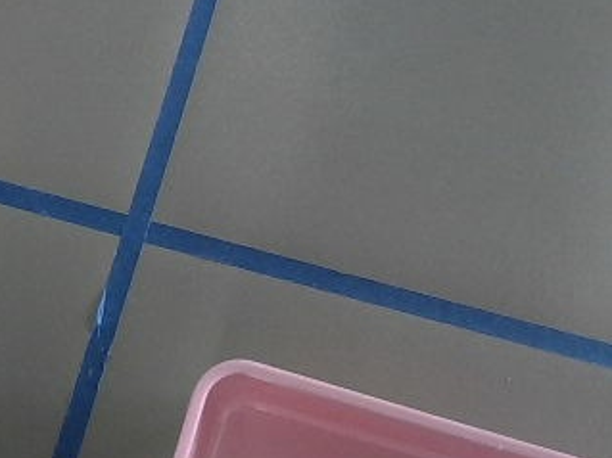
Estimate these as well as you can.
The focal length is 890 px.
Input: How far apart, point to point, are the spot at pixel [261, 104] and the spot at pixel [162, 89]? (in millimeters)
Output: roughly 45 millimeters
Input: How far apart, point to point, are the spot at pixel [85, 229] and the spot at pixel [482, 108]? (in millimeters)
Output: roughly 183 millimeters
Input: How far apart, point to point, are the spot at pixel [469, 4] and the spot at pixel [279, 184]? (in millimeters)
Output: roughly 122 millimeters
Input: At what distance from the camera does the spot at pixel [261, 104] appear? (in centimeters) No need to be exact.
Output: It's roughly 39 centimeters from the lens.
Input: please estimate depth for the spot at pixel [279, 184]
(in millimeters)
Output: The camera is 388 millimeters from the spot at pixel [279, 184].
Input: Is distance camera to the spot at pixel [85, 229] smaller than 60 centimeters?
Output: Yes.
